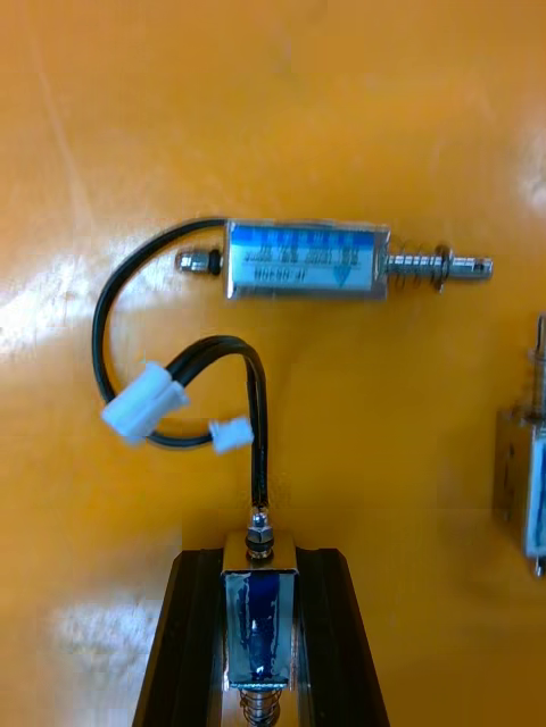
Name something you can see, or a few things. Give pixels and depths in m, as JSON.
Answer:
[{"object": "bin floor", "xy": [377, 102], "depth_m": 0.092}]

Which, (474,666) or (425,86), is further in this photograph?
(474,666)

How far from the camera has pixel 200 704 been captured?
6.3 cm

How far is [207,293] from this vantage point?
0.096 m

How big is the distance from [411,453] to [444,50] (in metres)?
0.088

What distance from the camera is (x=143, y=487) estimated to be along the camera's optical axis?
0.333ft

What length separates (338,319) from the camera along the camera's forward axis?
99mm

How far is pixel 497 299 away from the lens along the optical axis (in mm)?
100

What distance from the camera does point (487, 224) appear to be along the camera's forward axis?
0.098 meters

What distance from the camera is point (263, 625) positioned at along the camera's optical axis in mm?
89

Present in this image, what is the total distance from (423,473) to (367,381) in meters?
0.027

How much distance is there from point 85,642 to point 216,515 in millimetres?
45

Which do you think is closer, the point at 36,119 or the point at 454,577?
the point at 36,119

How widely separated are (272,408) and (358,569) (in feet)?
0.153

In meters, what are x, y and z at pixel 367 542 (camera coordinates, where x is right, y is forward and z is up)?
(0.026, 0.108, -0.046)

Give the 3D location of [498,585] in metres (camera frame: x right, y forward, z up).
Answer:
(0.060, 0.112, -0.059)

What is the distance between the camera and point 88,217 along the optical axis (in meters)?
0.092
